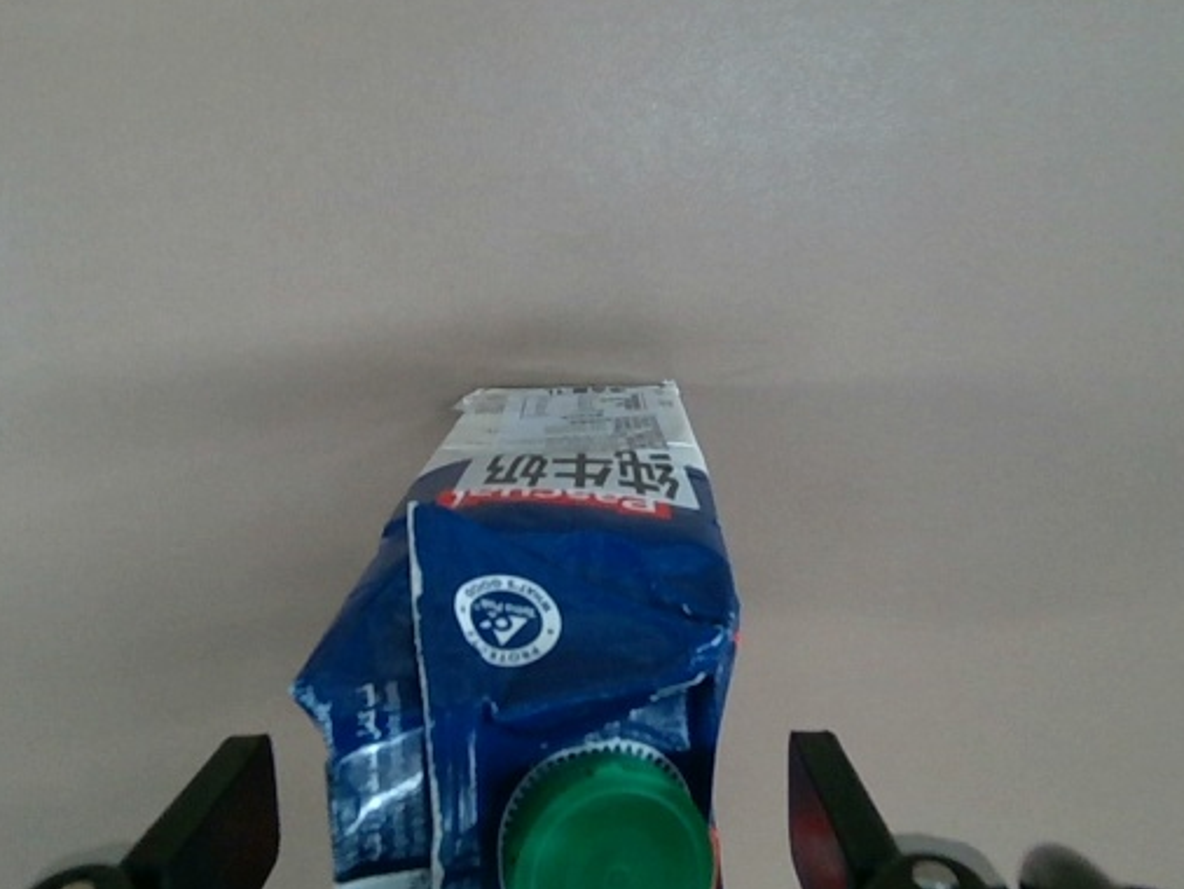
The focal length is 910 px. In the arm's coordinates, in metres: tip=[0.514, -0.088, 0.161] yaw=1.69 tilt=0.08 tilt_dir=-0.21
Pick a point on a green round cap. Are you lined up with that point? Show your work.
Green round cap: pixel (609, 855)
Where the gripper would land: (530, 749)
Error right in the picture ≈ 0.014 m
Error up in the picture ≈ 0.001 m
Picture right, in the arm's axes = (cos(yaw), sin(yaw)) = (cos(1.69), sin(1.69)) = (-0.119, 0.993)
Picture up, in the arm's axes = (-sin(yaw), cos(yaw)) = (-0.993, -0.119)
Move = error right · picture right + error up · picture up = 0.014 · (-0.119, 0.993) + 0.001 · (-0.993, -0.119) = (-0.003, 0.014) m
New position = tip + move = (0.514, -0.088) + (-0.003, 0.014) = (0.511, -0.074) m
Distance to move = √((-0.003)² + 0.014²) = 0.014 m
Lined up (within 0.02 m)? 0.014 < 0.02, so yes
